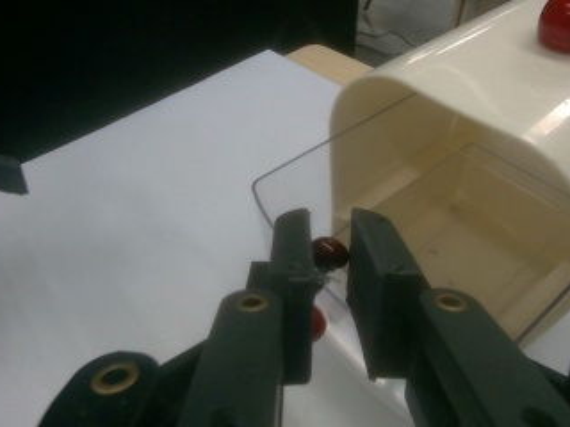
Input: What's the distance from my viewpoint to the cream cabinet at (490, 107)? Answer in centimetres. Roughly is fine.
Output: About 13 cm.
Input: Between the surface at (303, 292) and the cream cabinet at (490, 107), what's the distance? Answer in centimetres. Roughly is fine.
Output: About 10 cm.
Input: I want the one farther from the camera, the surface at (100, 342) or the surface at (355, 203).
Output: The surface at (100, 342).
